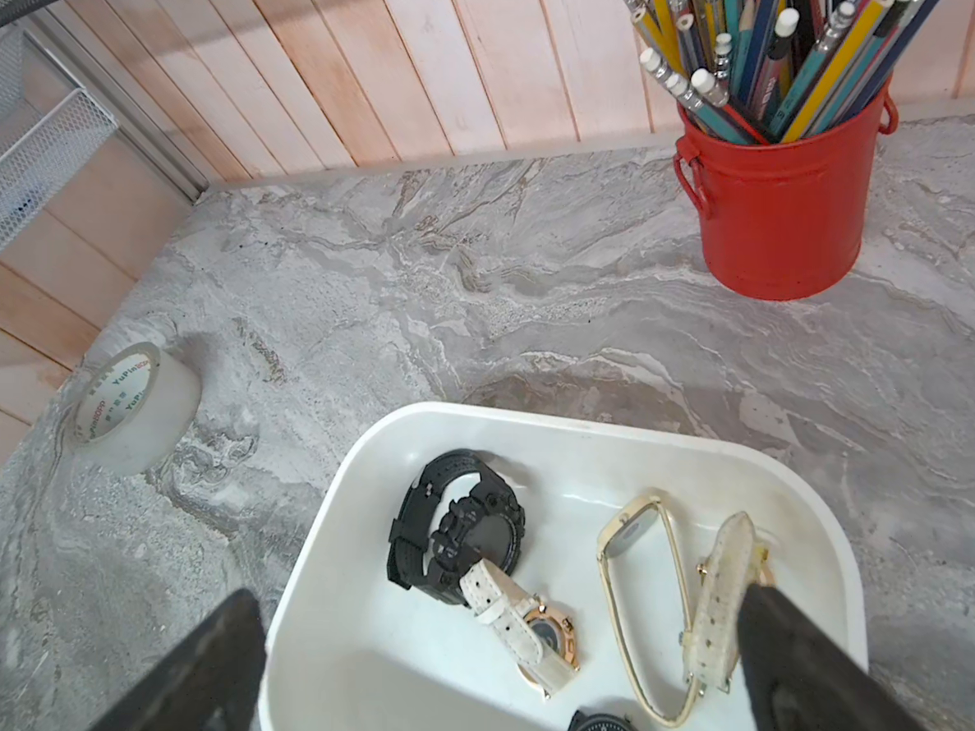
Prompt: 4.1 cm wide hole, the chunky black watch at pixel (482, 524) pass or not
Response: No

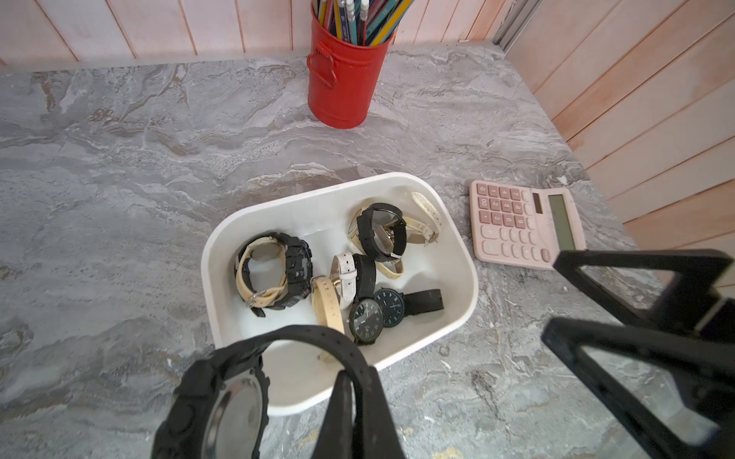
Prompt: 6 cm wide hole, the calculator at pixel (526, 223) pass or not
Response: No

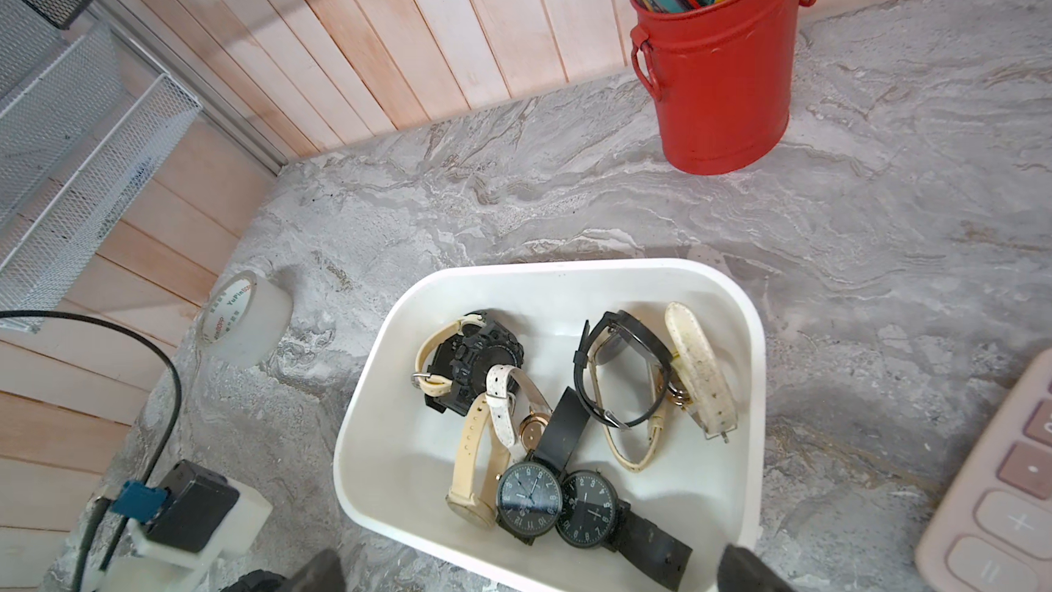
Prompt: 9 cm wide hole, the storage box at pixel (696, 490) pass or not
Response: No

